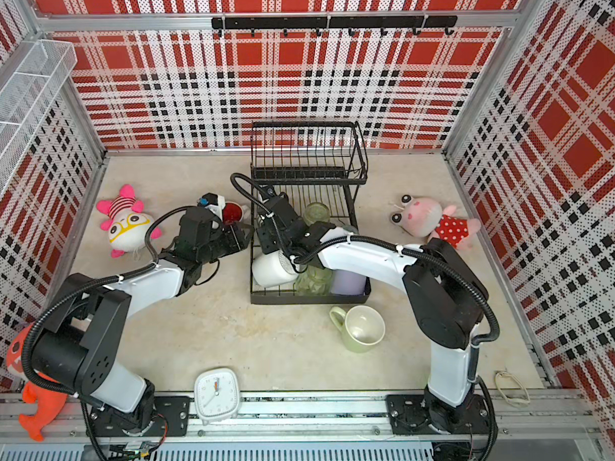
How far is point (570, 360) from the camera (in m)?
0.802
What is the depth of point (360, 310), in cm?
79.3
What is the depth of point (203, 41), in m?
0.979
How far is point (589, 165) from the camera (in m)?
0.741
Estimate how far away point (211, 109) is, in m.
1.167
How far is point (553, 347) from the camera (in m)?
0.846
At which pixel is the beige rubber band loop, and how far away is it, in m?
(524, 402), 0.739 m
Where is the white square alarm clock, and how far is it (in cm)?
(216, 391), 75.4 cm
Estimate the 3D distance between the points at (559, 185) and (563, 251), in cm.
14.7
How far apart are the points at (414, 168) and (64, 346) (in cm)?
108.9
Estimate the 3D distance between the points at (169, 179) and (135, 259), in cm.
29.1
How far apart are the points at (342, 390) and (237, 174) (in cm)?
50.6
